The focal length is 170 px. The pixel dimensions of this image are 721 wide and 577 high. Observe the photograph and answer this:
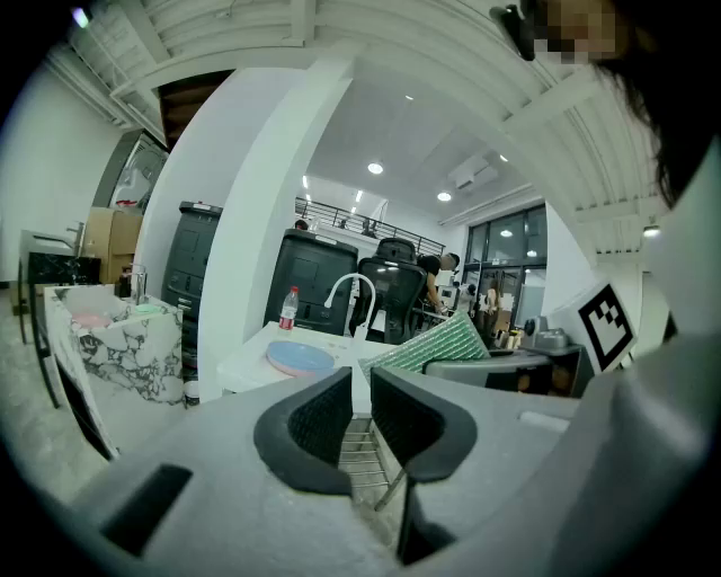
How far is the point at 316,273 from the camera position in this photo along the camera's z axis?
1.048m

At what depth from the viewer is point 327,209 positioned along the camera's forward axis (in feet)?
20.366

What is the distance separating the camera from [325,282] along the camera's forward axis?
1.074m

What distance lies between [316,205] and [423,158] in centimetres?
415.4

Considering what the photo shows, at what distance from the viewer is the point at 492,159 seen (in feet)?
11.599

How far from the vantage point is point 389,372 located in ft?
0.317

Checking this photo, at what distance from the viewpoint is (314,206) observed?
6126mm

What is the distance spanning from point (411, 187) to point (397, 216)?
1.263m

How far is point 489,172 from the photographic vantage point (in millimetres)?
3988

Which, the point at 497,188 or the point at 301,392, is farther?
the point at 497,188

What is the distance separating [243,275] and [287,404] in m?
0.667

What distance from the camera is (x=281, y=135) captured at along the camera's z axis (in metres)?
0.567

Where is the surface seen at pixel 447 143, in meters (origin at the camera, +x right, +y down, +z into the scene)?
(2.511, -4.054, 3.701)

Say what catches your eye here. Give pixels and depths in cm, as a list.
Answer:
- bottle (291, 309): 71.5 cm
- plate (300, 358): 60.5 cm

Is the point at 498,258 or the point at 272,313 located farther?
the point at 498,258

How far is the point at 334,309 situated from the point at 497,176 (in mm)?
6519

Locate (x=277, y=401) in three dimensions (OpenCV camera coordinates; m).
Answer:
(-0.035, 0.049, 0.060)

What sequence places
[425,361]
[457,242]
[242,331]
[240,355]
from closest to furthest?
[425,361]
[240,355]
[242,331]
[457,242]
